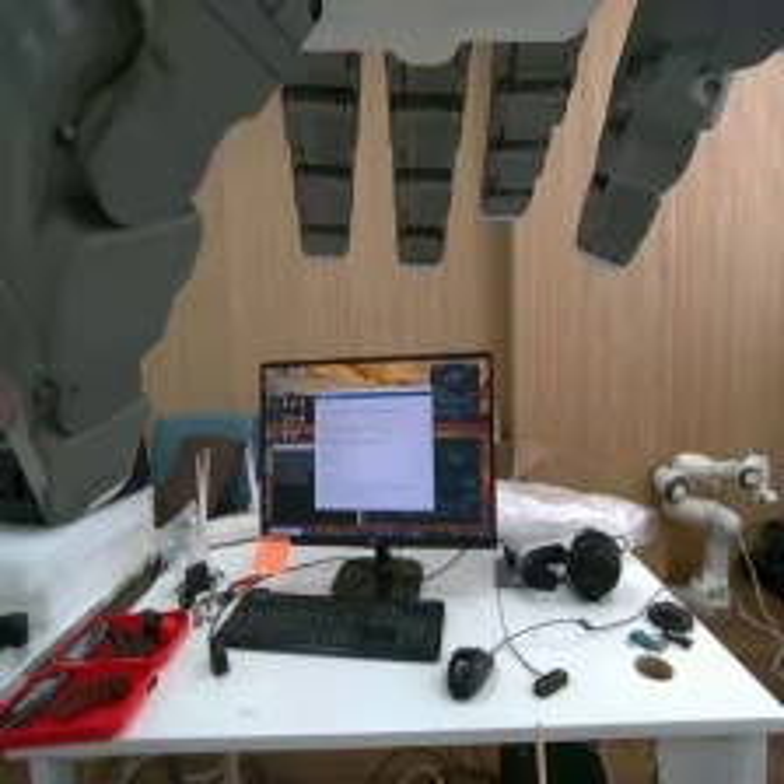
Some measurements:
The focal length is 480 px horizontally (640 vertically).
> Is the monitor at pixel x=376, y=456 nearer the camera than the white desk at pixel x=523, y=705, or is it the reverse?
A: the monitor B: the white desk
B
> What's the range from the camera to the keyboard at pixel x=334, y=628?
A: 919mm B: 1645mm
A
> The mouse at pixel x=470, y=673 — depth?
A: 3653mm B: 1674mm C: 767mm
C
